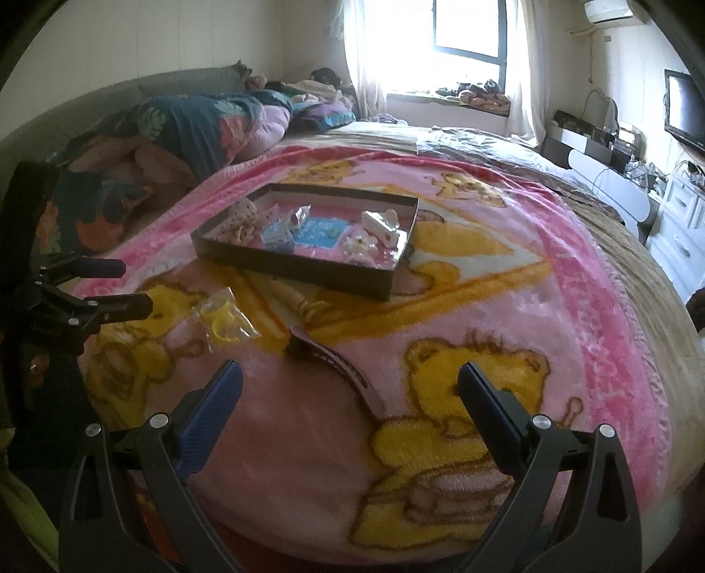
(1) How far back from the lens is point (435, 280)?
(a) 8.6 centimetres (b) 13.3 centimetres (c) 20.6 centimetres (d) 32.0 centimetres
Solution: (d)
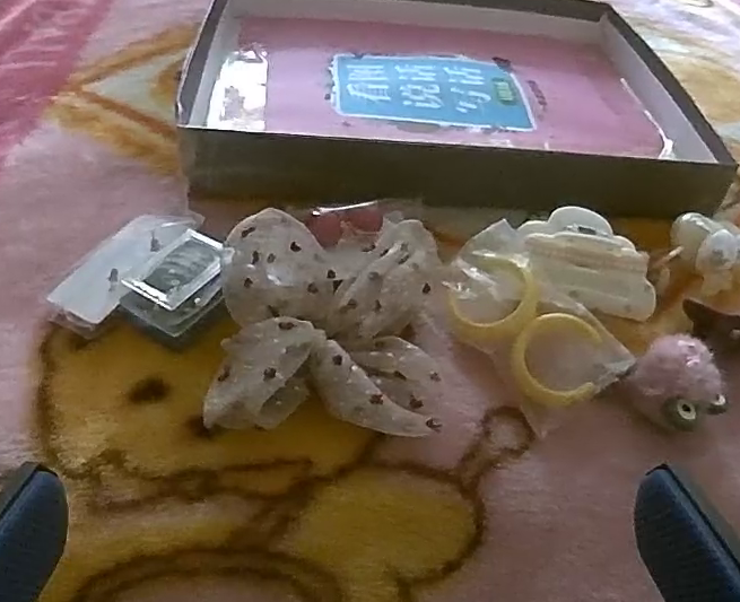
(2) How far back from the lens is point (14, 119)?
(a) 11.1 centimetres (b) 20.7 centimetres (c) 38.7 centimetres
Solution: (c)
